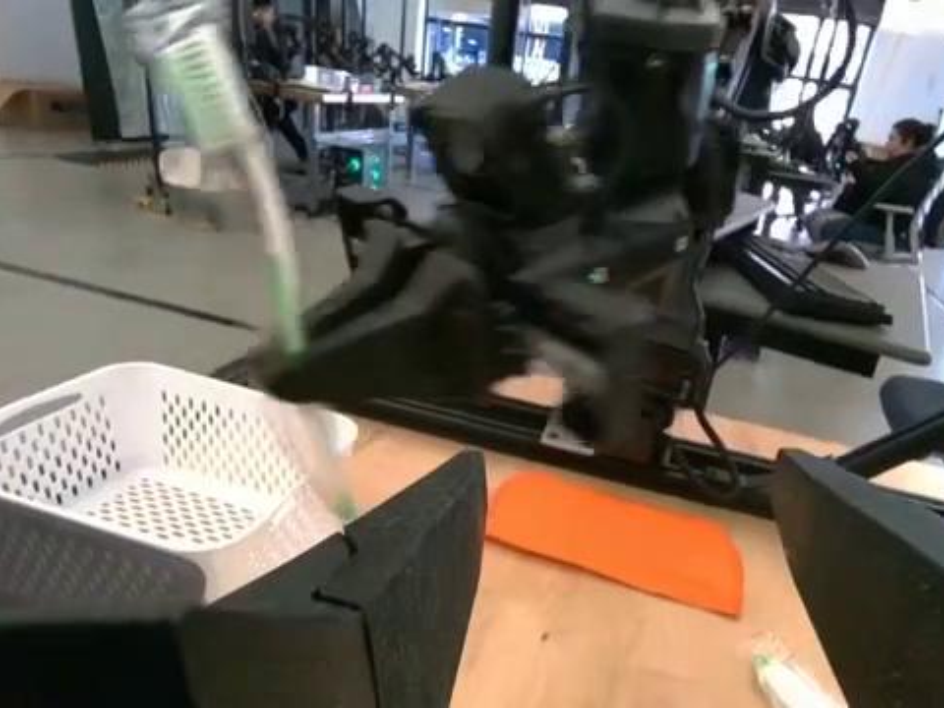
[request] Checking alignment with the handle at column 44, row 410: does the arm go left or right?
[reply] Left
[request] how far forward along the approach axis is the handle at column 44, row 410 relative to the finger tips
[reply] 26.3 cm
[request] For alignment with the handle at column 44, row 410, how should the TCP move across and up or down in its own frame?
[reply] 33.9 cm left; 10.9 cm down
